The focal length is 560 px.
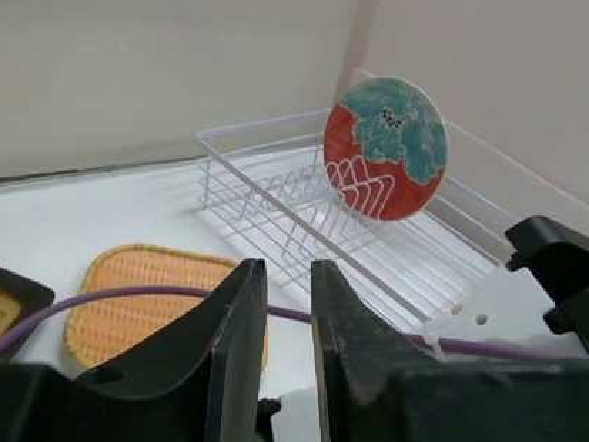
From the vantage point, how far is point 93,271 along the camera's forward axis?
60.7 centimetres

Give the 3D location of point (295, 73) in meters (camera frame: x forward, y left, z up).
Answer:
(0.988, -0.003, 0.263)

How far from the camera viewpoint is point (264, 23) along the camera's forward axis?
88.0 cm

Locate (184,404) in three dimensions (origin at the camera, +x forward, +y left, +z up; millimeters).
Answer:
(63, 12, -21)

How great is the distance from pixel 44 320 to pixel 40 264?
8.5 cm

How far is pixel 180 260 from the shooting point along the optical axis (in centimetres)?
66.1

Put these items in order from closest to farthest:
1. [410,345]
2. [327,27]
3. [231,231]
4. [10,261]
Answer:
[410,345] < [10,261] < [231,231] < [327,27]

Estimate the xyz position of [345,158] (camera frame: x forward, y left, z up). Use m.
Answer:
(0.868, -0.080, 0.097)

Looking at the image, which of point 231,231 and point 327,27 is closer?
point 231,231

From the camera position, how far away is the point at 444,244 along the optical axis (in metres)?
0.891

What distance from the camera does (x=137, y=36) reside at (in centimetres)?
75.0

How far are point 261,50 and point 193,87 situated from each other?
13.6 cm

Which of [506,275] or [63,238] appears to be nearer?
[506,275]

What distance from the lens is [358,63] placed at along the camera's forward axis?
1.059 meters

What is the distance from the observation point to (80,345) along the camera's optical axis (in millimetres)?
525

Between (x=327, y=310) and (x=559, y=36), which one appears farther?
(x=559, y=36)

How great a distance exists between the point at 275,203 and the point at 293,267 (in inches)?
3.92

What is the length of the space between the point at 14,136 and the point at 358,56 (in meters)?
0.620

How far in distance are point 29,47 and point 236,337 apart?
0.683 m

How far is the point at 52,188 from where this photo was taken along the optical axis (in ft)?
2.409

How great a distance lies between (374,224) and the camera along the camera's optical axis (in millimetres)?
880

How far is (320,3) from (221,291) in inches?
35.69

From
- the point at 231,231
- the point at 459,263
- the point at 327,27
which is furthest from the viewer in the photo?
the point at 327,27
